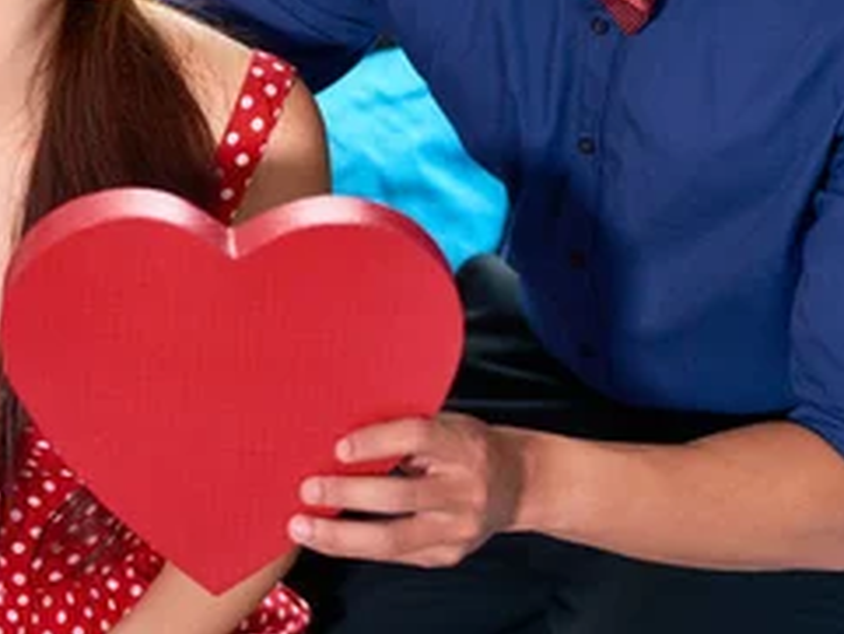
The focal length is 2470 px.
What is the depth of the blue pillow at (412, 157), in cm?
213.3
